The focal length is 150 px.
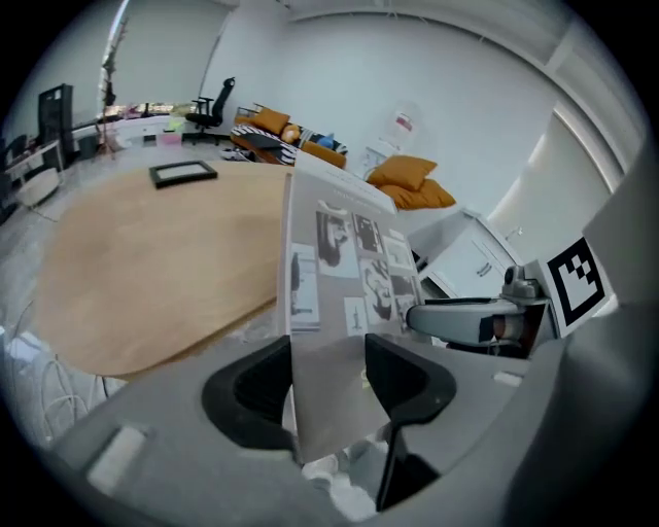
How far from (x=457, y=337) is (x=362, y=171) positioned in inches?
70.01

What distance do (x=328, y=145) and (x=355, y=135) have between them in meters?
0.359

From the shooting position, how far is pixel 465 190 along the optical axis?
1.011m

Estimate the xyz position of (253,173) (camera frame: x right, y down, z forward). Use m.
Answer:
(-0.239, -0.291, 0.438)

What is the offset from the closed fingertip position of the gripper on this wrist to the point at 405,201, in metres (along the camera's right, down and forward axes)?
(0.542, -0.494, 0.895)

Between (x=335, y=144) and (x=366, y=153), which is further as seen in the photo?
(x=335, y=144)

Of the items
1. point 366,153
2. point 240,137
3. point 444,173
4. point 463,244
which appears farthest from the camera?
point 240,137

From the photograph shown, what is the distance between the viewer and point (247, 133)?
5.496ft

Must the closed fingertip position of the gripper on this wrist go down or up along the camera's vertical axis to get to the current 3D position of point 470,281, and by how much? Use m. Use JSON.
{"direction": "down", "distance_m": 0.080}

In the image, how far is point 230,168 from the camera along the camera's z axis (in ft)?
1.328

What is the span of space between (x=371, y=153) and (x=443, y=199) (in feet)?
2.927

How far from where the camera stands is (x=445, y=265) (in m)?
0.972

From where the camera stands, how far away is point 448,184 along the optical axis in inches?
43.07

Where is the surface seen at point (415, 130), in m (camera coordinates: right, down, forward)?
(0.825, -1.253, 1.092)

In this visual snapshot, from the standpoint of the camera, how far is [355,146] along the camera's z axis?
1.640 meters

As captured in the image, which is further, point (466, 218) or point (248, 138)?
point (248, 138)

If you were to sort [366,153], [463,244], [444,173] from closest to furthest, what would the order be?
[463,244] < [444,173] < [366,153]

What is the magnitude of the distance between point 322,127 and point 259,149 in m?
0.931

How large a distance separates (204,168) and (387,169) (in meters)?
1.195

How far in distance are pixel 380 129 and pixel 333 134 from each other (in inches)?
22.90

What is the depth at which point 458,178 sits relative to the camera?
40.01 inches

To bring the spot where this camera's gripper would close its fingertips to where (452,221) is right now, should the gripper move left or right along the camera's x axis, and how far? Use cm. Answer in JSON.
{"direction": "right", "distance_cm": 107.1}

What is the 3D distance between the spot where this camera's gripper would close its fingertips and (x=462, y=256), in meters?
1.207

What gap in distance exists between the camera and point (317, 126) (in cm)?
179.4

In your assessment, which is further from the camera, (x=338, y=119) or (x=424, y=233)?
(x=338, y=119)

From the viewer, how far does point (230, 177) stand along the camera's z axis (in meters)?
0.369

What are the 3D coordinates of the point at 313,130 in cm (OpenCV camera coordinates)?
(-20.5, -191.4, 184.6)
